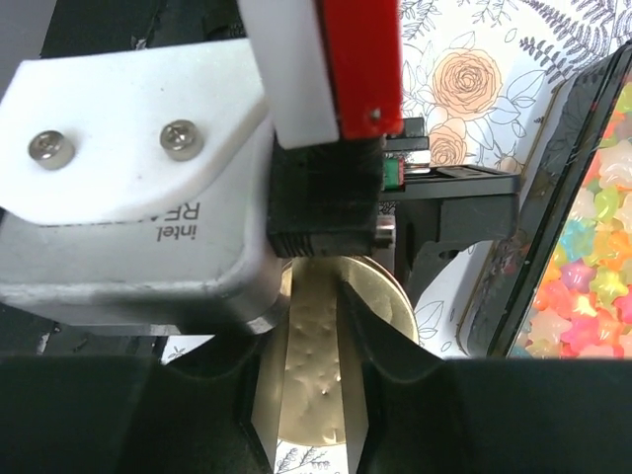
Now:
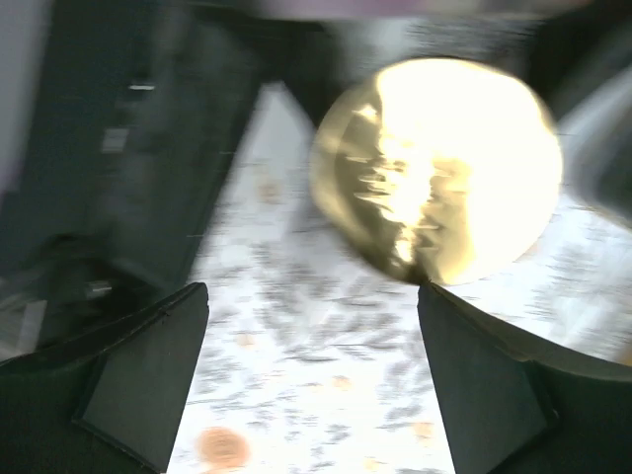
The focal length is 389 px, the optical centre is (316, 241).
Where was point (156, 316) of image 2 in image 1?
on the gripper
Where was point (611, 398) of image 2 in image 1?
on the gripper
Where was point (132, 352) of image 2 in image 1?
on the gripper
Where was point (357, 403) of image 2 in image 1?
out of view
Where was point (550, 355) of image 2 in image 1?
on the gripper
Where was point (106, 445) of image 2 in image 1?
on the gripper
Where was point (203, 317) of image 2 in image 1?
on the gripper
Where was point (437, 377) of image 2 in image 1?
on the gripper
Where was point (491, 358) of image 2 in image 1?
on the gripper
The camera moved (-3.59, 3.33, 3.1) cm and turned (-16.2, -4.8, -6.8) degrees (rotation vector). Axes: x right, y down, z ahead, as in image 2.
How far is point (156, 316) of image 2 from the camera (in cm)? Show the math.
Same point in image 1: it moves with the camera, so can't triangulate
Depth by eye ≈ 10.4 cm
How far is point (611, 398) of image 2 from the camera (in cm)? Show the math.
Same point in image 1: it moves with the camera, so can't triangulate
Depth by eye ≈ 5.3 cm
